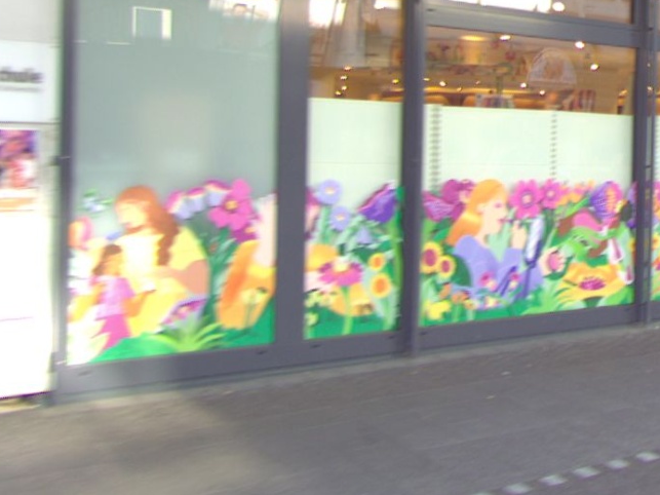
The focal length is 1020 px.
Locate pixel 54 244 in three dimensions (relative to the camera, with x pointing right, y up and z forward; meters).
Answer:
(-1.38, 0.03, 5.82)

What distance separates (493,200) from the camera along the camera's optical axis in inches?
279

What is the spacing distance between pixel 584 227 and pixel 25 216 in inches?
150

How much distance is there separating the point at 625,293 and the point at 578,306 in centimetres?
50

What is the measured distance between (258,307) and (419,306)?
1047mm

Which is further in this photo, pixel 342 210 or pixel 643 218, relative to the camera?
pixel 643 218

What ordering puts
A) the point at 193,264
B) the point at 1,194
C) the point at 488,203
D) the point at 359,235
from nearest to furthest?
the point at 1,194 < the point at 193,264 < the point at 359,235 < the point at 488,203

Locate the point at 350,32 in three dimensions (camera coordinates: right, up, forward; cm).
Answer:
(21, 212, 1059)

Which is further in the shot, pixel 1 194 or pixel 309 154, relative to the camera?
pixel 309 154

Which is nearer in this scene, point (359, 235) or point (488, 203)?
point (359, 235)

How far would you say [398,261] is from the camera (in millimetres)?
6802

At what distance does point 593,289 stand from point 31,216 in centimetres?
391

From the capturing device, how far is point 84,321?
5.94 m

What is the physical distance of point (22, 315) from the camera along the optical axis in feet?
19.0

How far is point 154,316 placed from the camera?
6117 millimetres

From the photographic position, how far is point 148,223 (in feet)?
19.8

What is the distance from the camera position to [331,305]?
657 centimetres

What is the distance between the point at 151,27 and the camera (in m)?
5.94

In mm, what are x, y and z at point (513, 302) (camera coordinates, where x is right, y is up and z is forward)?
(1300, -387, 7248)

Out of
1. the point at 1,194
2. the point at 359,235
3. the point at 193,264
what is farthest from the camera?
the point at 359,235

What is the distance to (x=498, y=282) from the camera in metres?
7.15

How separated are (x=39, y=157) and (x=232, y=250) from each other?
1148mm

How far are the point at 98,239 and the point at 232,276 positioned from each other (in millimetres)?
778
